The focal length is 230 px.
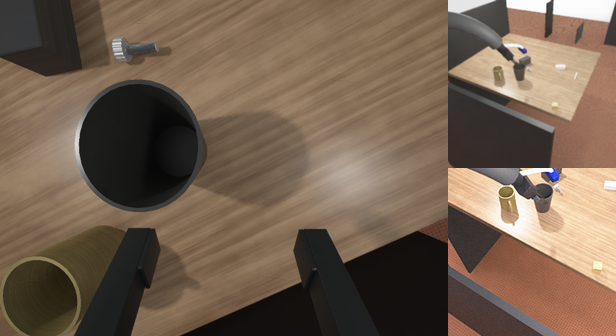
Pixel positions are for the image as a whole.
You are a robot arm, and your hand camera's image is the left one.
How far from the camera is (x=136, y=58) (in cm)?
25.9

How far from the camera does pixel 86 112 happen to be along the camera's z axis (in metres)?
0.157

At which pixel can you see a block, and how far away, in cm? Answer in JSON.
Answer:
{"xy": [39, 36], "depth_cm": 21.0}

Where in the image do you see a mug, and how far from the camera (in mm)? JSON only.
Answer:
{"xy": [50, 290], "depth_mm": 229}

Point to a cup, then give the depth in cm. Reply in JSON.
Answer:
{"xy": [139, 145], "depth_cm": 22.9}

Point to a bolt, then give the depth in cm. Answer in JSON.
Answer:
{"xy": [128, 50], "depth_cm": 24.4}

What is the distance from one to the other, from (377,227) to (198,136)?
221 millimetres

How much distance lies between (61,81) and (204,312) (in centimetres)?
31.7

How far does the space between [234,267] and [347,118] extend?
0.206m

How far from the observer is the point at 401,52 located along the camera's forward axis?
23.6 centimetres

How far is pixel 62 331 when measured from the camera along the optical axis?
18.8 cm

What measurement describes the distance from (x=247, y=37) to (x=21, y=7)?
21.5cm

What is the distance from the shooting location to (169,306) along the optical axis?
0.879 ft

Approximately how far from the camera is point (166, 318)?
0.269 meters

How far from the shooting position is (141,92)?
0.167m

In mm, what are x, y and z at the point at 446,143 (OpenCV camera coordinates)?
(230, -26, 236)

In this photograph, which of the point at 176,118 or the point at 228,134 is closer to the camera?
the point at 176,118

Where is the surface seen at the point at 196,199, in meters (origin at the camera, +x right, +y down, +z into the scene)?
(-0.031, 0.036, 0.260)

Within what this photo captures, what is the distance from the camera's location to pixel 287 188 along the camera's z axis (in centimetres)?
25.1

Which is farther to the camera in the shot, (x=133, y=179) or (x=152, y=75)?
(x=152, y=75)

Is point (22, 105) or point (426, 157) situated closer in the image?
point (426, 157)
